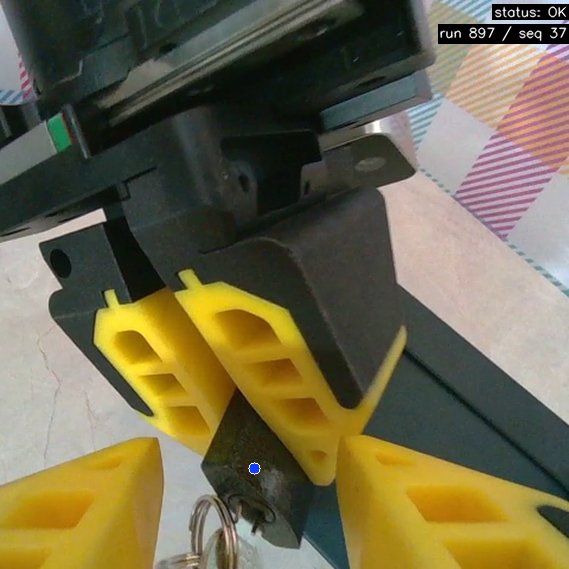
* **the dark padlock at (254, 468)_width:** 1.7 cm
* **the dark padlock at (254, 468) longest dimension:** 3.0 cm
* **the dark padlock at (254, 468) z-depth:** 9.6 cm
